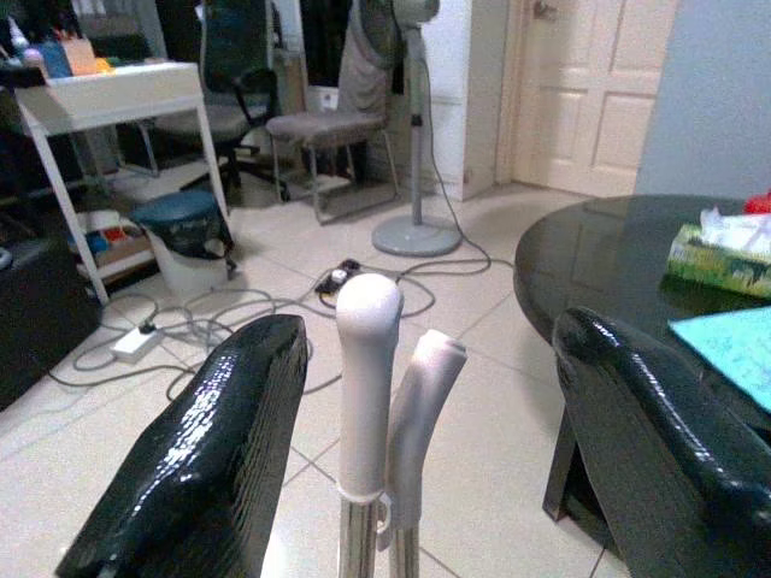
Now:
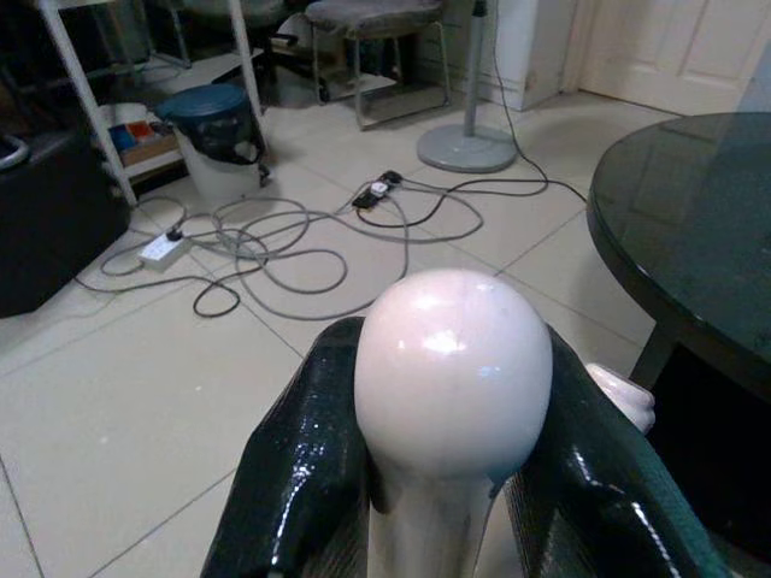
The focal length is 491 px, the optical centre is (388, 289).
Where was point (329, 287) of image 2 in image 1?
hidden
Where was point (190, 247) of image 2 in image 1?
[162, 338]
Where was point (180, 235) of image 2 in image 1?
[152, 328]
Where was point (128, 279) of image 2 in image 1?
[101, 373]
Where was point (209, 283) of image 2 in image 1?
[181, 371]
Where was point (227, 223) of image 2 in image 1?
[197, 314]
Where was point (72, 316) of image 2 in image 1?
[45, 411]
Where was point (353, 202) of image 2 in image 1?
[316, 289]
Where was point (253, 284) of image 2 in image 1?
hidden
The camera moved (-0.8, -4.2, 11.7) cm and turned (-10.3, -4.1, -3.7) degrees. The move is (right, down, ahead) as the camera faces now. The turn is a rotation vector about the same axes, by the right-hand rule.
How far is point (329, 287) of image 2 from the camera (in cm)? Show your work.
Match in image 1: hidden, so can't triangulate
Depth by eye ≈ 124.7 cm
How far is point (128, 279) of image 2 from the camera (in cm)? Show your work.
Match in image 1: (101, 373)
Lens distortion: small
Without the rotation = (101, 373) rotated by (10.3, 4.1, 3.7) degrees = (147, 266)
Parallax in x = 147 - 128 = 19 px
Pixels from centre = 147 - 388 = -241 px
Depth = (focal length · move right - pixels from centre · move ahead) / parallax = (491 · (-0.8) - (-241) · 11.7) / 19 = (-392.8 - (-2819.7)) / 19 = 2426.9 / 19 = 127.7 cm
